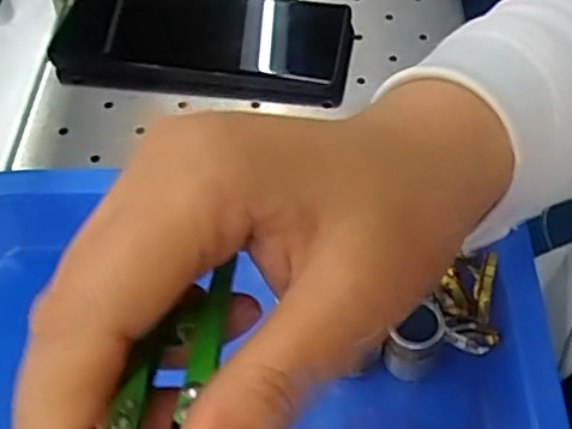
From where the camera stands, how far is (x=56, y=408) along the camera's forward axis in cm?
13.3

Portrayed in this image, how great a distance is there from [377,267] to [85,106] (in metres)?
0.30

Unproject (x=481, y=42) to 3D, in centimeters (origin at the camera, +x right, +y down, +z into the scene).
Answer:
(6.5, -5.6, 23.2)

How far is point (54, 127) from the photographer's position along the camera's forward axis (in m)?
0.40

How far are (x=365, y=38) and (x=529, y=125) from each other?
0.23 meters

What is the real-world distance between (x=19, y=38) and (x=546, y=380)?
376 mm

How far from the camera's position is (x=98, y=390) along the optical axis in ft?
0.44

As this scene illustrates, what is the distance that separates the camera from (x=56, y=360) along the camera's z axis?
134 mm

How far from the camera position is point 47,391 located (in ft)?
0.44

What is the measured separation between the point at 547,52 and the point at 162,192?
14.8cm

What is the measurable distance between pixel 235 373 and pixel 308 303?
0.02m

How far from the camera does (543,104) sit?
0.735ft

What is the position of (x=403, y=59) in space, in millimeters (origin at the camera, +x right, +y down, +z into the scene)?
(71, -92, 427)

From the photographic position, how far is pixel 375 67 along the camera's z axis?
420 millimetres

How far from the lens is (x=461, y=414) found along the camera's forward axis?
268 millimetres

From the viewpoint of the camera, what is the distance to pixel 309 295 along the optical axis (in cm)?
14.9

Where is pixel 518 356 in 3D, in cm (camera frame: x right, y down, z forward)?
(9.3, 5.7, 27.9)
